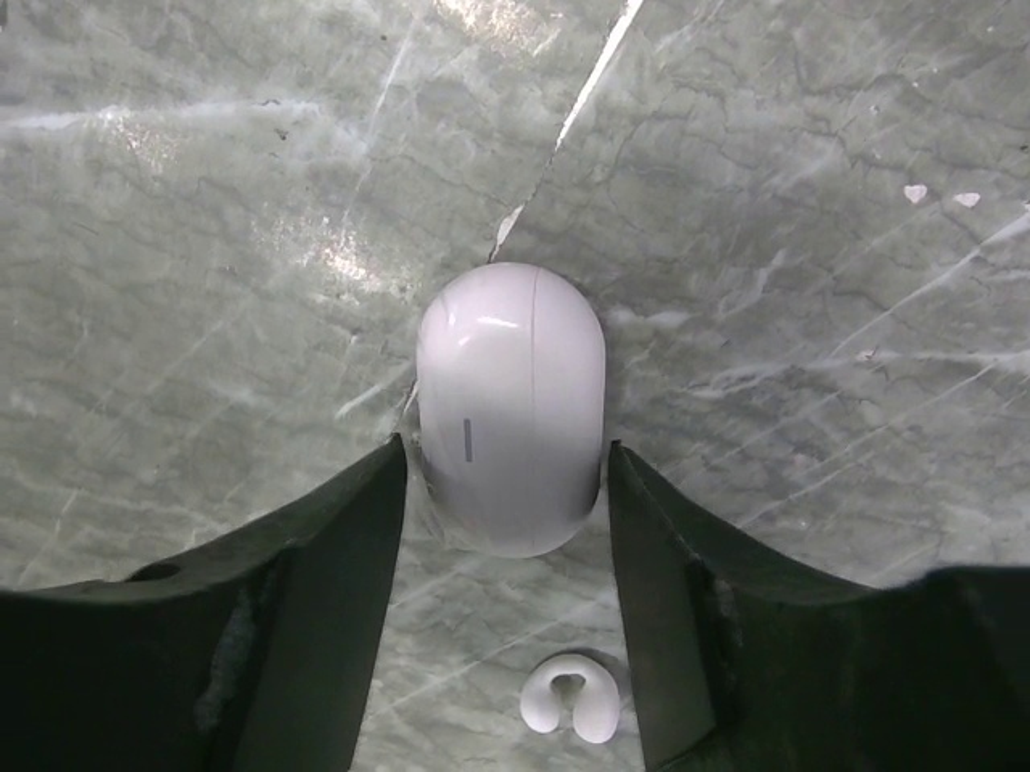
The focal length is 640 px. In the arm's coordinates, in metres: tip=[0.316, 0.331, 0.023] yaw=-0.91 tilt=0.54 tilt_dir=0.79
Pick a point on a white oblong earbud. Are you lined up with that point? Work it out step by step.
White oblong earbud: at (596, 711)
Where the gripper would land: (504, 461)
Gap right in the picture: about 0.024 m
Gap up in the picture: about -0.076 m
Picture right, in the arm's axes = (cos(yaw), sin(yaw)) = (cos(-0.91), sin(-0.91)) = (0.614, -0.790)
Picture up, in the arm's axes = (-sin(yaw), cos(yaw)) = (0.790, 0.614)
Move = gap right * picture right + gap up * picture up = 0.024 * (0.614, -0.790) + (-0.076) * (0.790, 0.614) = (-0.045, -0.066) m
New position = tip + move = (0.316, 0.331) + (-0.045, -0.066) = (0.271, 0.265) m
Length of the move = sqrt((-0.045)^2 + (-0.066)^2) = 0.080 m
Lined up (within 0.02 m)? 0.080 >= 0.02, so no
